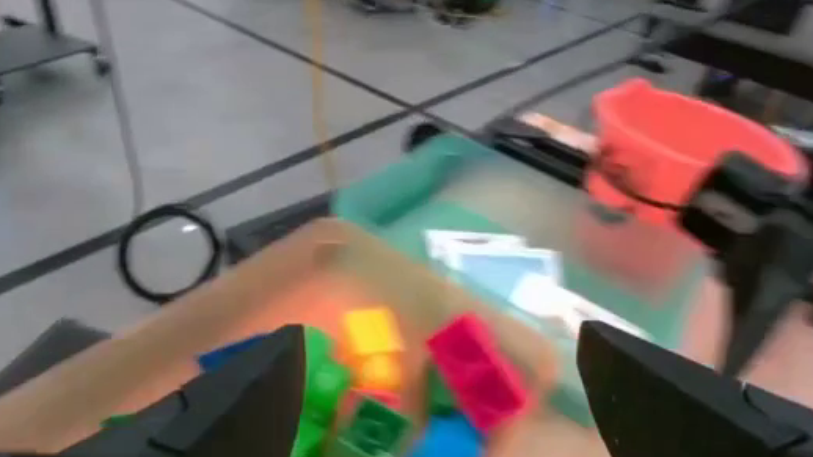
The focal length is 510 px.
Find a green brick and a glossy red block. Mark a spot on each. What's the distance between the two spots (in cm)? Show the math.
Green brick: pixel (372, 438), depth ≈ 26.2 cm
Glossy red block: pixel (484, 380), depth ≈ 28.7 cm
Gap in the image plane ≈ 6.6 cm
Depth gap = 28.7 - 26.2 = 2.5 cm
Distance = √(gap in the image plane² + depth gap²) = √(6.6² + 2.5²) = 7.1 cm
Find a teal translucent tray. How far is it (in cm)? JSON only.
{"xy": [455, 187], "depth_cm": 52.4}
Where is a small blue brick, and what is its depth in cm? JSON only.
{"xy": [444, 456], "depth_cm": 26.7}
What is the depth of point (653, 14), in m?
0.868
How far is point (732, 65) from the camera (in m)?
0.804
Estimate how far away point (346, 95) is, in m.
2.760
